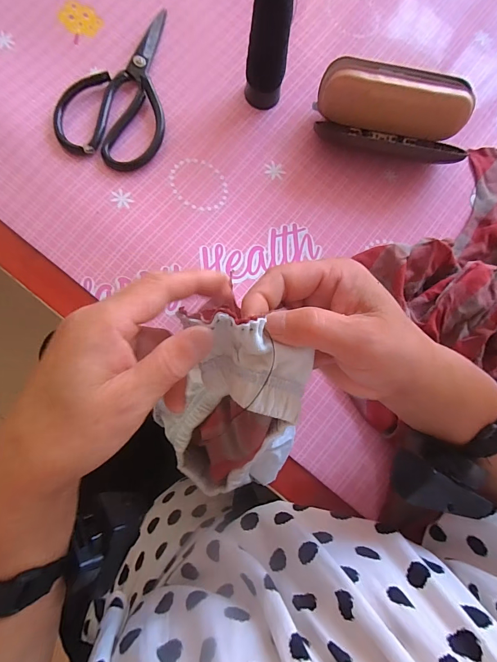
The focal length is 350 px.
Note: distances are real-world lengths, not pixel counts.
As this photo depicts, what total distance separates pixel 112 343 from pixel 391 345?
0.142 metres

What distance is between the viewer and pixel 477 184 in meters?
0.392

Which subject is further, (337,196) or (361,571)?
(337,196)

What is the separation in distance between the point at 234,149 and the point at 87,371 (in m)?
0.308

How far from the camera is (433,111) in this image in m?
0.354

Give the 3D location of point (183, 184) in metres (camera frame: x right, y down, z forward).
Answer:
(-0.068, -0.154, 0.365)

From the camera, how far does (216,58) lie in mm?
391

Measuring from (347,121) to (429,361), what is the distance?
11.45 inches

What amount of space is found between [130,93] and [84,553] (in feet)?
1.391

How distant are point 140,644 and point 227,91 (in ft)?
1.606

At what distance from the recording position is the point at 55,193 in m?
0.352

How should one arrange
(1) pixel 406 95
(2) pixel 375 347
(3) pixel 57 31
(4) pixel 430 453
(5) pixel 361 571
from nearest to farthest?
(2) pixel 375 347, (5) pixel 361 571, (4) pixel 430 453, (1) pixel 406 95, (3) pixel 57 31

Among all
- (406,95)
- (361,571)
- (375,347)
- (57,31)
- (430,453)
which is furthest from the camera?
(57,31)

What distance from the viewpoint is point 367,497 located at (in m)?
0.333

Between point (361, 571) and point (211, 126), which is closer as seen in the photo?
point (361, 571)

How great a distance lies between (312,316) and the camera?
174 mm

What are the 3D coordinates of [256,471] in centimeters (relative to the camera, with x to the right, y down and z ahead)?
(0.7, 13.1, 32.5)

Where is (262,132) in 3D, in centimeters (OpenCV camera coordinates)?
(1.6, -21.5, 37.8)

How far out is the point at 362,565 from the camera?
0.233 meters

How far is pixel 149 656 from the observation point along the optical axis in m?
0.210

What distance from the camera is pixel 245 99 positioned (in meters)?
0.380

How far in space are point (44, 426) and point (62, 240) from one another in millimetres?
247
